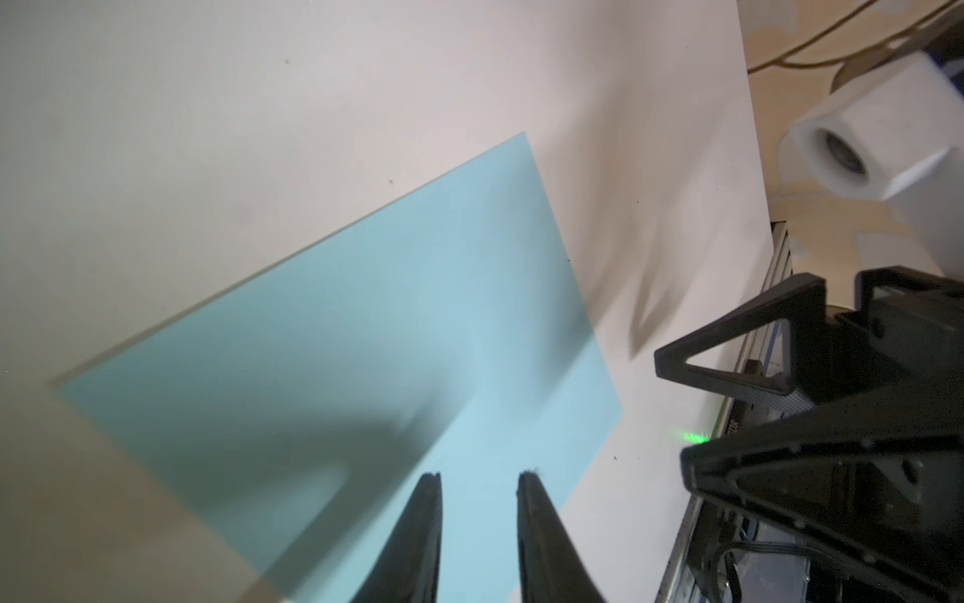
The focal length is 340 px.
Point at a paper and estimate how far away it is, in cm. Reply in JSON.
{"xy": [365, 313], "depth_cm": 9.7}
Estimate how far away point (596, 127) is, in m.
0.17
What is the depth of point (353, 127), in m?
0.09
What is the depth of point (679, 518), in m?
0.24
